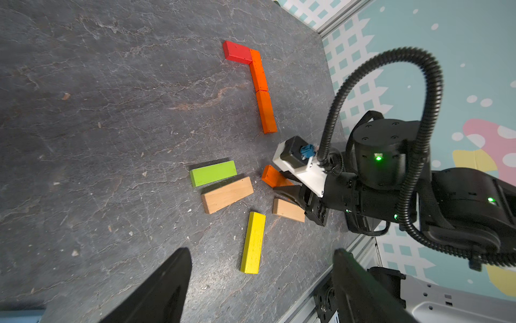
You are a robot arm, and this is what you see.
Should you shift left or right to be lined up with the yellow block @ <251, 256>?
left
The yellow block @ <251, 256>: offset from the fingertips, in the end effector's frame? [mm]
14 millimetres left, 184 millimetres down, 134 millimetres forward
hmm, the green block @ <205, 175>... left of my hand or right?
left
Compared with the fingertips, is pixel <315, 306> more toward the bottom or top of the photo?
bottom
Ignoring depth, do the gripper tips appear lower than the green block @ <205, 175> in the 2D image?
yes
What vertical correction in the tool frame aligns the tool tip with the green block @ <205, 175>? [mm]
60 millimetres down
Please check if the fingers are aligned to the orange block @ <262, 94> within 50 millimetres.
yes
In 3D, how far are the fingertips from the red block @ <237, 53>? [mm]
372 millimetres
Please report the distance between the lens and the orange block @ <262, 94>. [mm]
396 millimetres
